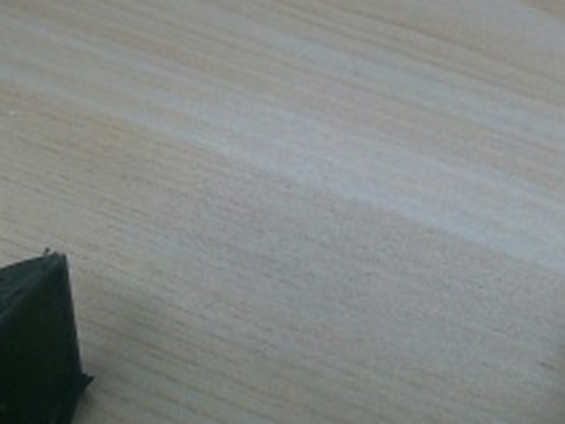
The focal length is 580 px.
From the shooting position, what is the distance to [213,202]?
0.113m

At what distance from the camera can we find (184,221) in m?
0.111

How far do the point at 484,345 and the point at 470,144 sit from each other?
43 millimetres

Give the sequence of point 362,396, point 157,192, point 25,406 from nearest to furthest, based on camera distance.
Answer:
1. point 25,406
2. point 362,396
3. point 157,192

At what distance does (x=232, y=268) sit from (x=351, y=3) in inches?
2.88

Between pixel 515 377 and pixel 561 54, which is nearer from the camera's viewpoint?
pixel 515 377

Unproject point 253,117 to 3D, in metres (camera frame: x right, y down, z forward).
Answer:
(-0.006, -0.020, 0.123)

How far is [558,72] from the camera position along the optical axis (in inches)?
4.97

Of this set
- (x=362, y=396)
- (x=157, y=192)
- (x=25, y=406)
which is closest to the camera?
(x=25, y=406)

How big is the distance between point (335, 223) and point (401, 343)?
0.085 feet

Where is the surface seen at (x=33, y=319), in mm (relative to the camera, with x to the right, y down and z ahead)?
(-30, 13, 69)

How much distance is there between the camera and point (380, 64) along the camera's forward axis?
129 millimetres

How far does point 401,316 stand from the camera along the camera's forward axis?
3.94 inches

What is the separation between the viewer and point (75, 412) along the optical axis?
0.308ft

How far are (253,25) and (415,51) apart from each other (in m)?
0.038

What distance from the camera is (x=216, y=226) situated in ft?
0.362

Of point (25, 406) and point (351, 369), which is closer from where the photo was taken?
point (25, 406)

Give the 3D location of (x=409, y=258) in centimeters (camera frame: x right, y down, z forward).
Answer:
(2.4, 0.9, 10.6)

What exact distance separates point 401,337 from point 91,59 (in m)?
0.092

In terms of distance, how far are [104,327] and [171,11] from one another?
7.8 centimetres

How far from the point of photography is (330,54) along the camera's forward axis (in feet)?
0.430

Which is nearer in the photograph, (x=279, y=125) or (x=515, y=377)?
(x=515, y=377)

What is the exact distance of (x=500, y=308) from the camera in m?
0.100
